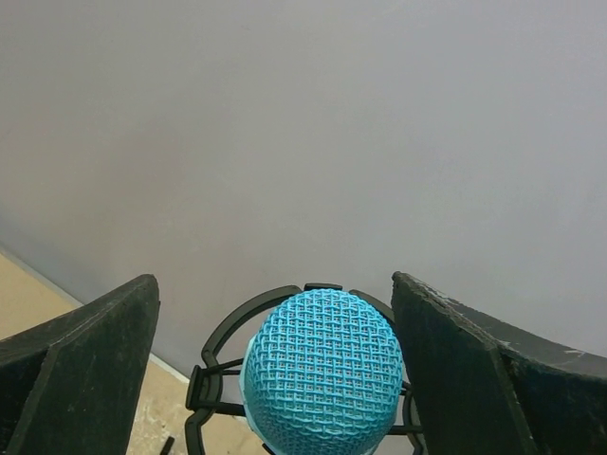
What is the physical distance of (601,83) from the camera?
207mm

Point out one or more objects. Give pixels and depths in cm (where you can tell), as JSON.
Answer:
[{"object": "blue microphone", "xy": [322, 370], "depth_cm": 10.2}, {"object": "black ring mount", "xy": [220, 334]}]

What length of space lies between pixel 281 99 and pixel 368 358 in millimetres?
206

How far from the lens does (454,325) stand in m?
0.097

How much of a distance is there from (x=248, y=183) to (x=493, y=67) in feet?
0.577

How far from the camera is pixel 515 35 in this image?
0.691ft

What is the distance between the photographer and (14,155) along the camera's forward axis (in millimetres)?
386

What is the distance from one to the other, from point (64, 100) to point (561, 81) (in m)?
0.346

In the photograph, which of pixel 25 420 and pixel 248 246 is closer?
pixel 25 420

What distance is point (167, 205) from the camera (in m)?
0.356

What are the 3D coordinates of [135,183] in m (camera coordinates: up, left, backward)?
(0.039, 0.148, -0.353)

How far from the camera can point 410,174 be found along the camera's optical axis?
27.0 centimetres

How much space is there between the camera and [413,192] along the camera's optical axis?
10.83 inches

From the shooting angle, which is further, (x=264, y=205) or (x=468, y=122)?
(x=264, y=205)

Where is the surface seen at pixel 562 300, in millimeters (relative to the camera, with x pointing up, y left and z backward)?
(-48, -169, -277)

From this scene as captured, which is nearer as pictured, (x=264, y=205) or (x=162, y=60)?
(x=162, y=60)

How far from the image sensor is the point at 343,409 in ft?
0.323

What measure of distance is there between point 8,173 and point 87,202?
10.3 centimetres
